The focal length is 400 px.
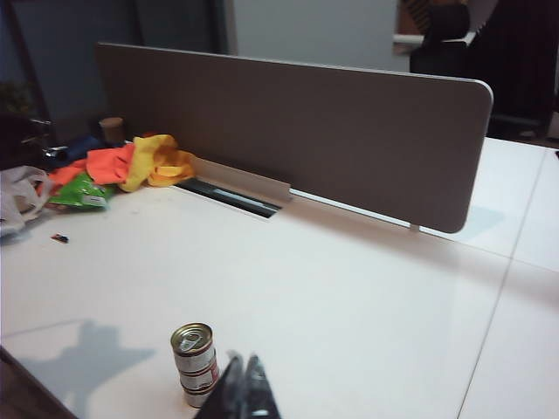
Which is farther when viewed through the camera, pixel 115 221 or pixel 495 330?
pixel 115 221

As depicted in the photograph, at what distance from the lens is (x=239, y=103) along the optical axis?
1.017 metres

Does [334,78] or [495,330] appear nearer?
[495,330]

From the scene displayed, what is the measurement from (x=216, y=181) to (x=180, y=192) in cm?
11.0

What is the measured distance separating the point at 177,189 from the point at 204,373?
0.700m

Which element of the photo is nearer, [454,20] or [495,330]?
[495,330]

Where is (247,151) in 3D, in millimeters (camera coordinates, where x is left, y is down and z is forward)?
(101, -155, 1085)

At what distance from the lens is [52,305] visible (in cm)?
74.2

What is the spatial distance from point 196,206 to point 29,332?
0.471 meters

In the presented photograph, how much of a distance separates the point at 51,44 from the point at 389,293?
3053 millimetres

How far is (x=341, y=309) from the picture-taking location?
2.321ft

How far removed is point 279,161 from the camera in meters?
1.040

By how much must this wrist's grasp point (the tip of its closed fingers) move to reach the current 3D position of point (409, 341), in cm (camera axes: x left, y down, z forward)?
(-21.0, 17.8, 54.6)

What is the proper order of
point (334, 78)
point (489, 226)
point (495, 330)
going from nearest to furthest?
point (495, 330)
point (334, 78)
point (489, 226)

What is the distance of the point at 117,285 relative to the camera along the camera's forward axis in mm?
784

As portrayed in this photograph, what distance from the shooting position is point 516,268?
0.790m

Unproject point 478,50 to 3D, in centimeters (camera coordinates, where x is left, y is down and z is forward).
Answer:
(-86.1, -70.3, 177.5)

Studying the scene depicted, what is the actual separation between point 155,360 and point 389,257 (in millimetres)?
491

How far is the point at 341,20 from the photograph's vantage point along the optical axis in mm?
2970

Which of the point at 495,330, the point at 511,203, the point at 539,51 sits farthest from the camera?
the point at 539,51

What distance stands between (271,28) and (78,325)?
3073mm

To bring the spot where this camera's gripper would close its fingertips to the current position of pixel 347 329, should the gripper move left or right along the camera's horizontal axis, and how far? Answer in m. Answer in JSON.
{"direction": "right", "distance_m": 0.114}

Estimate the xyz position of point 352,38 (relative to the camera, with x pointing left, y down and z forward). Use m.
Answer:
(-0.510, -1.273, 2.996)

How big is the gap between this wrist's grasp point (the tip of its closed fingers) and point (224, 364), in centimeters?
56.5

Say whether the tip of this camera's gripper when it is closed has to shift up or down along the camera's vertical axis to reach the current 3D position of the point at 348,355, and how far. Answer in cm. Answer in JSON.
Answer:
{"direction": "down", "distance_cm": 19.3}

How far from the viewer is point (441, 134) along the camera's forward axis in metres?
0.770

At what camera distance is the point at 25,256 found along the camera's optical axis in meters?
0.878
